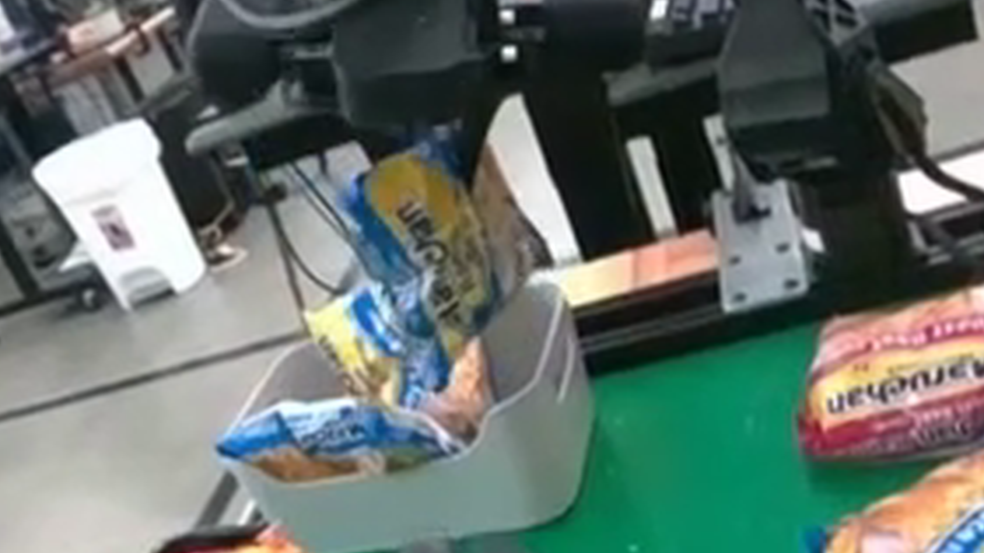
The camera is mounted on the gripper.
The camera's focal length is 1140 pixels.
Question: To keep the white bin at [106, 183] in the shot while discarding one half, right or left, which half goes?
Answer: right

Question: Which side edge of the image, left or right, would the white bin at [106, 183] reach if pushed sideways along the longest route out?
Answer: right

